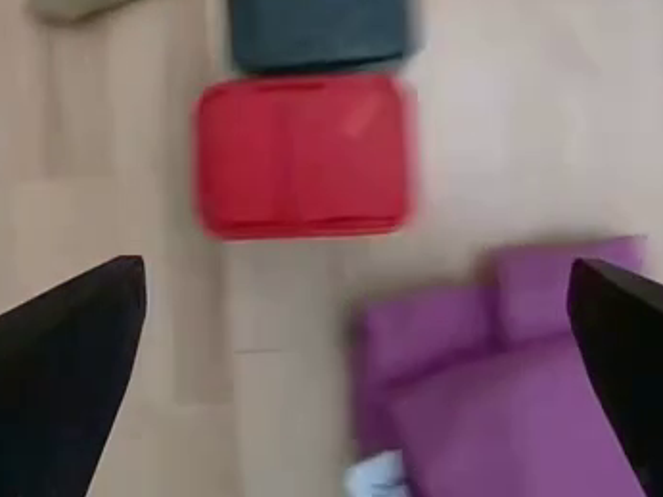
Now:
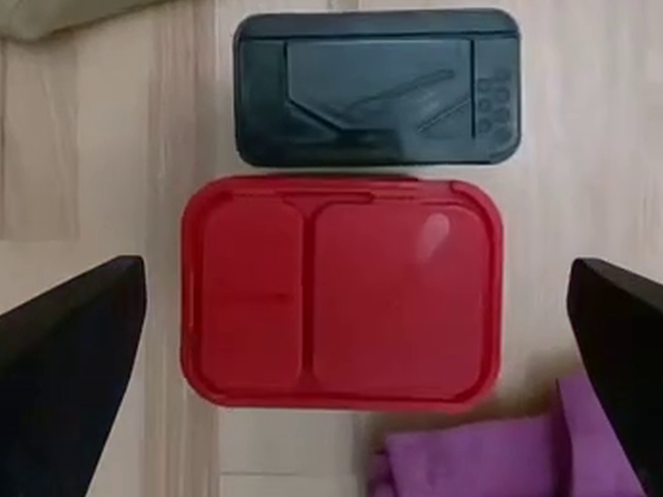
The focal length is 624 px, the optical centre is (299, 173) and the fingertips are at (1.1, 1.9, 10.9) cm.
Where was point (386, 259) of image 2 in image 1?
[332, 126]
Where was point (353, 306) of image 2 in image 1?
[313, 160]
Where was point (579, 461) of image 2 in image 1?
[511, 311]
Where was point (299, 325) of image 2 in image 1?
[278, 175]
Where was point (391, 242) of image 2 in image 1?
[336, 115]
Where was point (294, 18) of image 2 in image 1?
out of view
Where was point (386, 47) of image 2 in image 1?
out of view
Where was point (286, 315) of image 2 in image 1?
[268, 168]
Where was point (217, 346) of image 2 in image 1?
[222, 192]
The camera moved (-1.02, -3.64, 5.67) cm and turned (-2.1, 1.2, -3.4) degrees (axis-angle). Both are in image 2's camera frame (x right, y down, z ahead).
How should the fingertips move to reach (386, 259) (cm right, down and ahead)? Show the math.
Same point in image 1: (332, 126)
Lens distortion: small
With the camera's turn undone = (332, 126) rotated by (2.1, -1.2, 3.4) degrees = (322, 105)
Shift in y = 105 - 259 = -154 px
Pixels from centre = 105 - 173 = -68 px
Depth = (focal length · move down - pixels from centre · move ahead) / shift = (624 · (-3.64) - (-68) · 5.67) / (-154) = (-2271.36 - (-385.56)) / (-154) = -1885.8 / (-154) = 12.2 cm
Right of the camera = (x - centre x) · depth / focal length = (386 - 299) · 12.2 / 624 = 1.7 cm
Down from the camera = (y - centre y) · depth / focal length = (259 - 173) · 12.2 / 624 = 1.7 cm
Offset = (right, down, depth) - fingertips = (1.7, 1.7, 12.2) - (1.1, 1.9, 10.9) = (0.6, -0.2, 1.3) cm
Would closing now pinch that exact spot? maybe
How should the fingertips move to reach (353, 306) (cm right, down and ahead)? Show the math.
Same point in image 1: (313, 160)
Lens distortion: small
With the camera's turn undone = (313, 160) rotated by (2.1, -1.2, 3.4) degrees = (301, 138)
Shift in y = 138 - 306 = -168 px
Pixels from centre = 138 - 173 = -35 px
Depth = (focal length · move down - pixels from centre · move ahead) / shift = (624 · (-3.64) - (-35) · 5.67) / (-168) = (-2271.36 - (-198.45)) / (-168) = -2072.91 / (-168) = 12.3 cm
Right of the camera = (x - centre x) · depth / focal length = (353 - 299) · 12.3 / 624 = 1.1 cm
Down from the camera = (y - centre y) · depth / focal length = (306 - 173) · 12.3 / 624 = 2.6 cm
Offset = (right, down, depth) - fingertips = (1.1, 2.6, 12.3) - (1.1, 1.9, 10.9) = (0.0, 0.7, 1.4) cm
Would closing now pinch that exact spot? maybe
